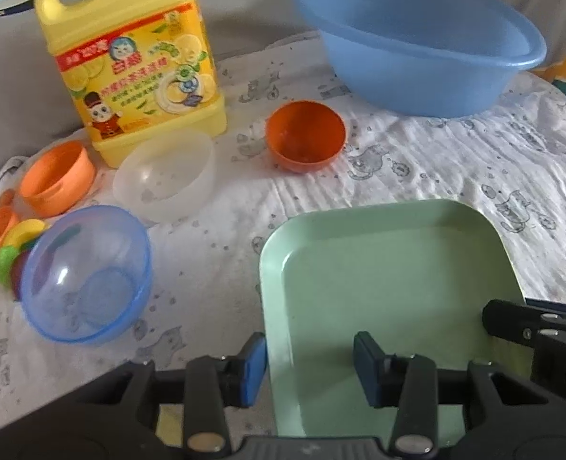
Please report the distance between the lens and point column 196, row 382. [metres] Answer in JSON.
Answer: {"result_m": 0.084}
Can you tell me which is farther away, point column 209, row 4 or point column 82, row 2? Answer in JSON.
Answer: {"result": "point column 209, row 4"}
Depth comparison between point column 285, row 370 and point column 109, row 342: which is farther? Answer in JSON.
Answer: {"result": "point column 109, row 342"}
